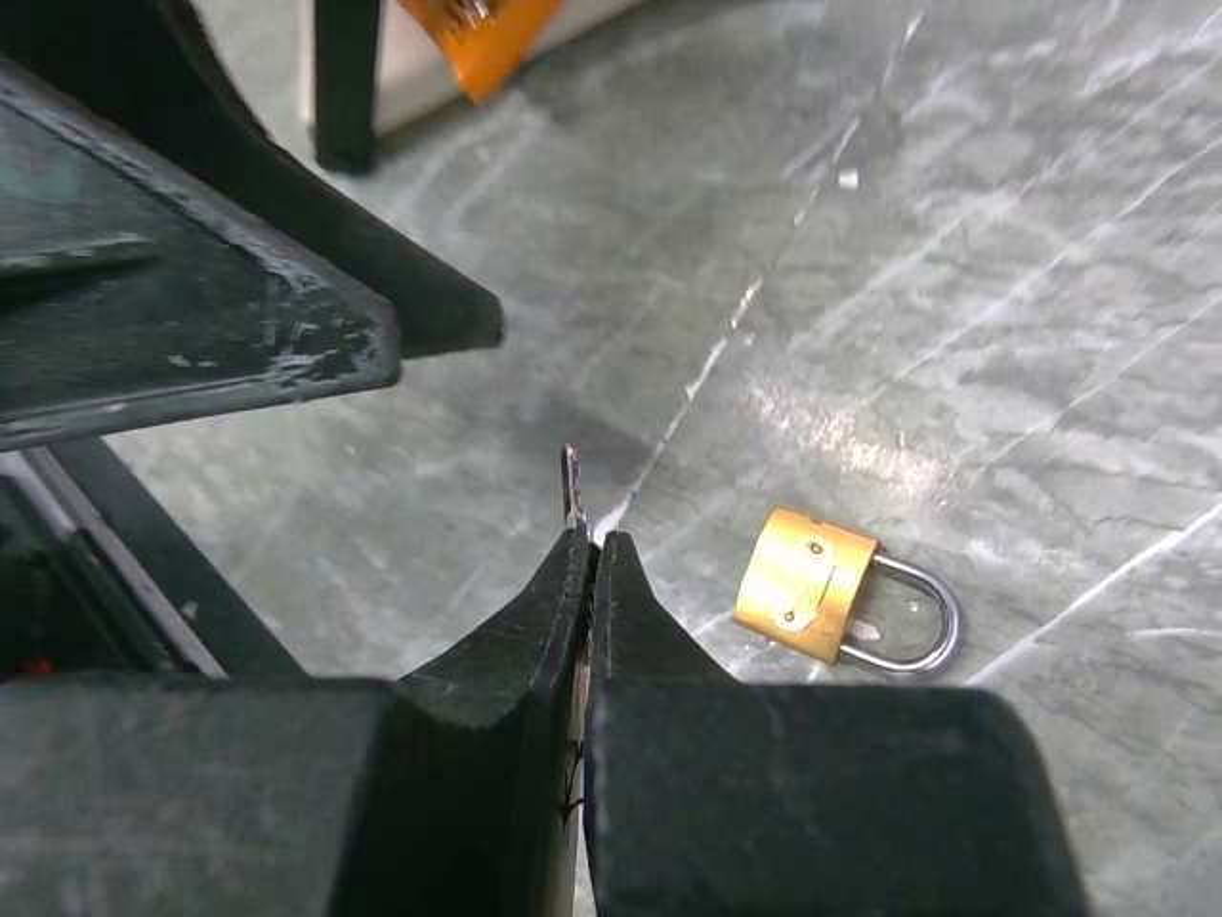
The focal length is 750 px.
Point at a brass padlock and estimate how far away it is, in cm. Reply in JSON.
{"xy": [808, 568], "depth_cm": 20.8}
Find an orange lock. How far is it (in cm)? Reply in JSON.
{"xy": [485, 37], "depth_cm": 27.2}
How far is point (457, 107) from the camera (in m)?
0.334
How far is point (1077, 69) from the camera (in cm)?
22.0
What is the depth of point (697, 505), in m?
0.240
